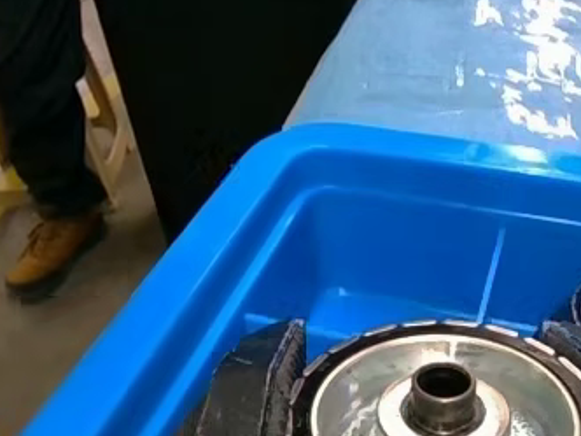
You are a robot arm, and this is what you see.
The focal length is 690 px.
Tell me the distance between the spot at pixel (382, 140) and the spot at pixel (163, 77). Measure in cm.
That's roughly 74.9 cm.
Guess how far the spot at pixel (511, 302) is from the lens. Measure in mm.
Looks like 186 mm.
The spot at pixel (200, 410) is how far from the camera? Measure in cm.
Roughly 7.4 cm.
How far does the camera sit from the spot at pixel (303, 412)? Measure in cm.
Close to 7.6 cm.
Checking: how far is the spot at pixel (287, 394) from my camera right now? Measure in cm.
8.0 cm, roughly.
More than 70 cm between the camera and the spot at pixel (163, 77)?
yes
